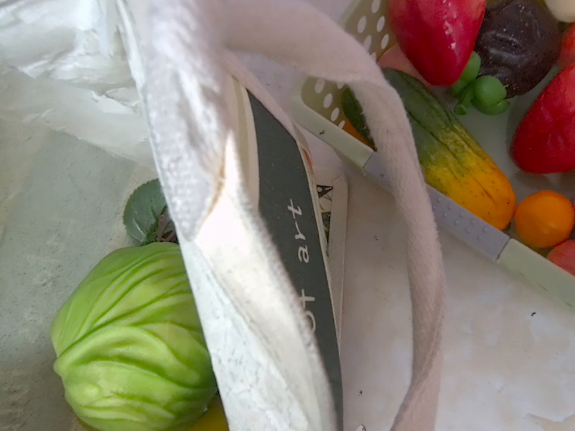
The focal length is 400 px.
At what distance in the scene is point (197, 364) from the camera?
19.7 cm

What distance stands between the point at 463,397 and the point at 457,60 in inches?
7.44

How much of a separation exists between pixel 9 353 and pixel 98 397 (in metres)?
0.071

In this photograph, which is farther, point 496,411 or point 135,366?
point 496,411

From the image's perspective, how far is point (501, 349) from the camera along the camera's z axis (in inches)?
9.17

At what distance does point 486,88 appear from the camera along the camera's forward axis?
240 mm

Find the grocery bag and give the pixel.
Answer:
[261,308]

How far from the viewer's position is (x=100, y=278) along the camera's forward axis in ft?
0.696

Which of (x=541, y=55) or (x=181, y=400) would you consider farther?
(x=541, y=55)

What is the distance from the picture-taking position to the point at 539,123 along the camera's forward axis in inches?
9.08

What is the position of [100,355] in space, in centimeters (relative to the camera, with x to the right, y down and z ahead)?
(-8.6, 6.2, 19.5)

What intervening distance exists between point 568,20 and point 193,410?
0.298m

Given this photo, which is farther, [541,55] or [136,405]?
[541,55]

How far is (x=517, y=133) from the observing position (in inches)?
9.70

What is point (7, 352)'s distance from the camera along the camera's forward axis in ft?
0.753

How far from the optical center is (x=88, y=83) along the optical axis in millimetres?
157

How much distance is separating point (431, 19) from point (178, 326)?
0.203 m

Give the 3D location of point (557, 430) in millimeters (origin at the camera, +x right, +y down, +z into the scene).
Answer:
(157, 117, 211)
